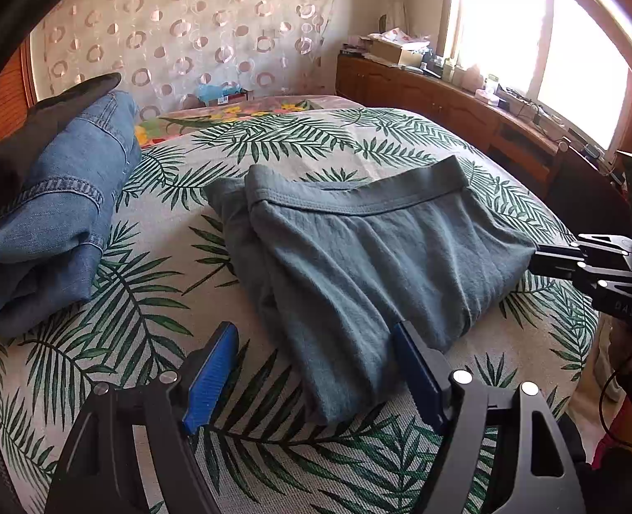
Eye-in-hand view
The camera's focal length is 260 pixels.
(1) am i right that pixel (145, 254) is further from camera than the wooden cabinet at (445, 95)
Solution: No.
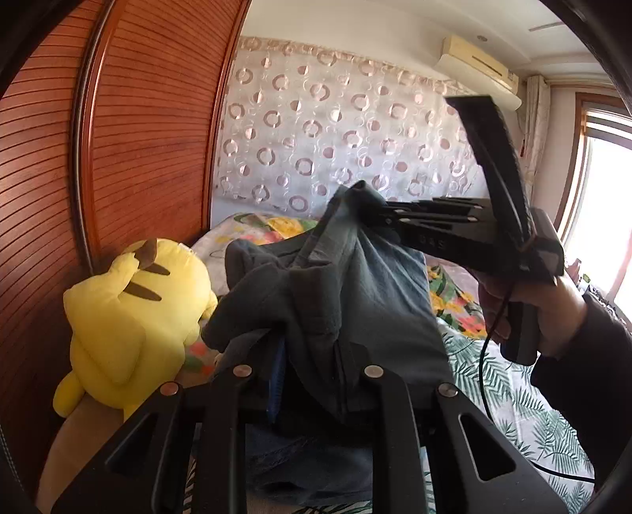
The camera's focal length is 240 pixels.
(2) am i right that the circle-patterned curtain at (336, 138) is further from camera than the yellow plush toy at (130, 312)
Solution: Yes.
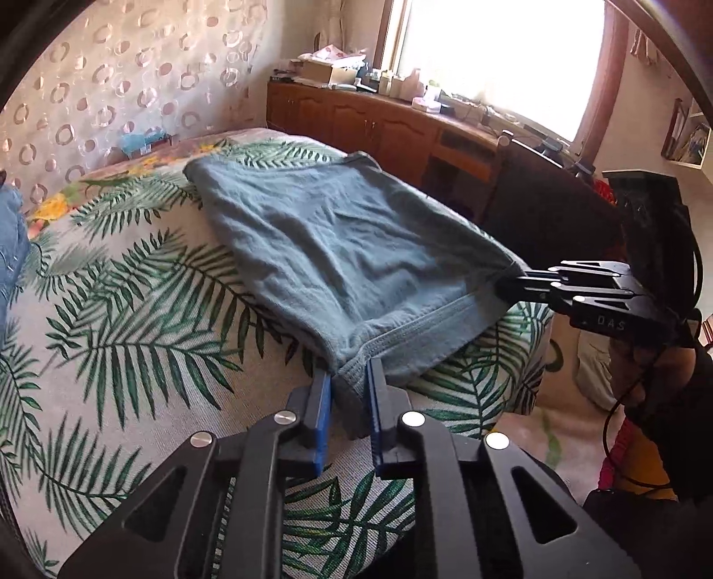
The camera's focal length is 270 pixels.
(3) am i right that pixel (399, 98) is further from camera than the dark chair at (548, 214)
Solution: Yes.
